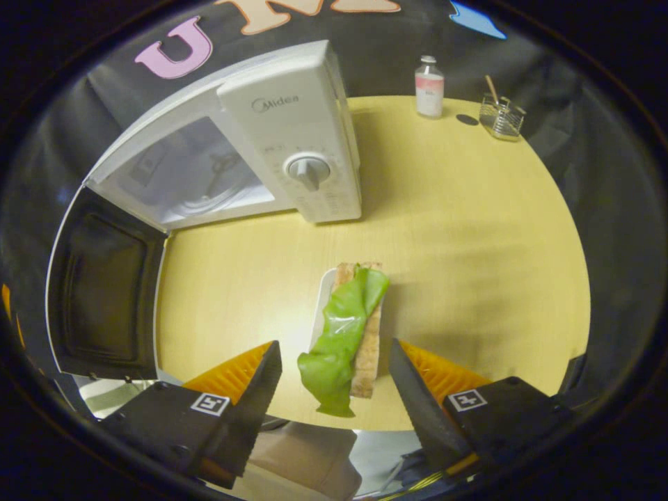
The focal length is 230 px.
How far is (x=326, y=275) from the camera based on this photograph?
24.7cm

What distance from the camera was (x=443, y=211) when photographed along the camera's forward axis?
298 millimetres

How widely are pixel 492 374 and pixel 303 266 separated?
321 millimetres

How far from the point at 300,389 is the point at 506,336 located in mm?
289

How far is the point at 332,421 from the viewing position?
0.701ft

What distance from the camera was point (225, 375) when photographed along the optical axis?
0.289 feet

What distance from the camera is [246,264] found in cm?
33.1

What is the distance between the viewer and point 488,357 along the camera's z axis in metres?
0.21

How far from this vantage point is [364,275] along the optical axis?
0.16 meters

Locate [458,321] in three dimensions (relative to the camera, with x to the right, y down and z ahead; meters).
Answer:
(0.156, 0.100, 0.237)

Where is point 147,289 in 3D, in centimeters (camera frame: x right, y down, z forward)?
(-37.1, 8.4, 32.5)

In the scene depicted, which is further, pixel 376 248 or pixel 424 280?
pixel 376 248

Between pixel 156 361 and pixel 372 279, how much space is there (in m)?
0.47

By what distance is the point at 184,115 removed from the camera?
0.13 metres

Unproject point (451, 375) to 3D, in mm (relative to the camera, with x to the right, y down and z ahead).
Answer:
(61, 72, 87)

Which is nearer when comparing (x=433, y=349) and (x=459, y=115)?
(x=433, y=349)

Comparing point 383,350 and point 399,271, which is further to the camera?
point 399,271

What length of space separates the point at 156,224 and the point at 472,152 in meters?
0.64

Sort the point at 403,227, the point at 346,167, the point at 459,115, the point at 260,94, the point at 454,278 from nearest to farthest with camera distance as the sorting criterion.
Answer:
1. the point at 260,94
2. the point at 346,167
3. the point at 454,278
4. the point at 403,227
5. the point at 459,115

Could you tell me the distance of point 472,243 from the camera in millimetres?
271

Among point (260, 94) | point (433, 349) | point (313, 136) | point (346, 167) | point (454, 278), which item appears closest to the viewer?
point (260, 94)

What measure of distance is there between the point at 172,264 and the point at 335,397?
427mm

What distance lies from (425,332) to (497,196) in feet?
0.89
